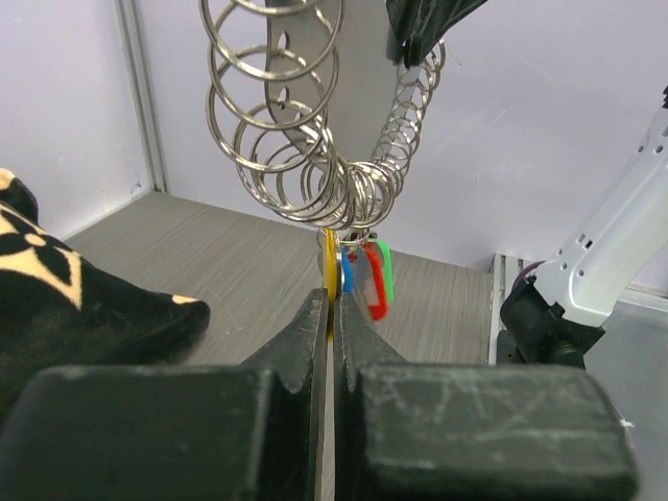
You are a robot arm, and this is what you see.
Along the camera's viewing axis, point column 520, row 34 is 22 in out.
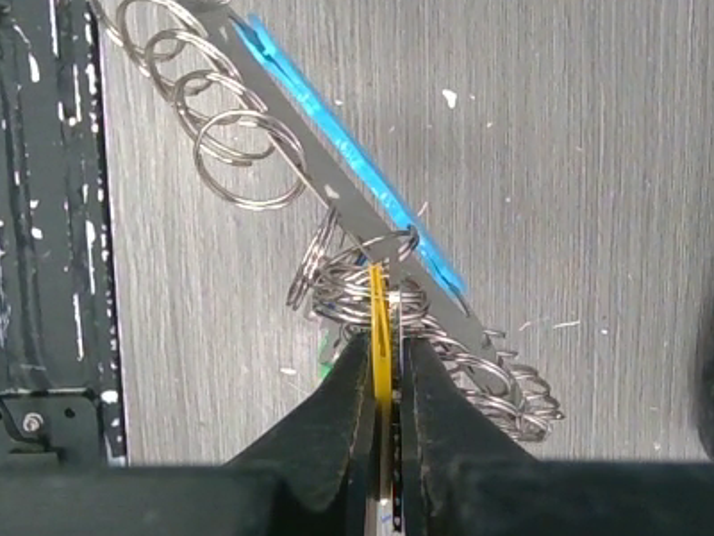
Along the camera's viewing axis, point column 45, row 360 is 16 in out.
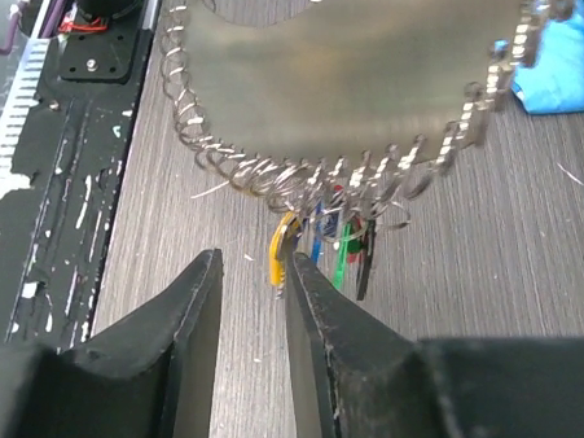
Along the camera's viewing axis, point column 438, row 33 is 5 in out.
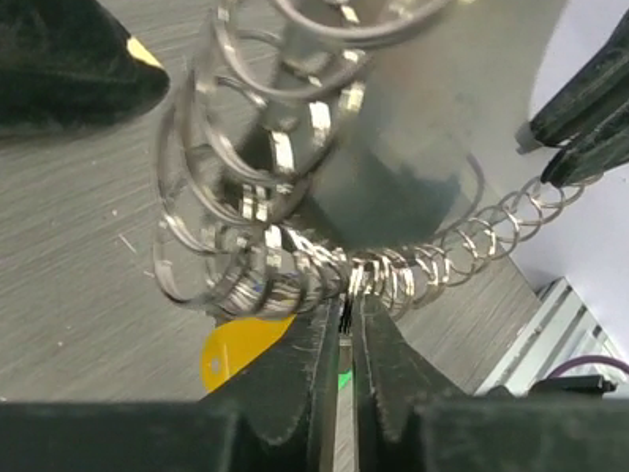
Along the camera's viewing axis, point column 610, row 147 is 6 in out.
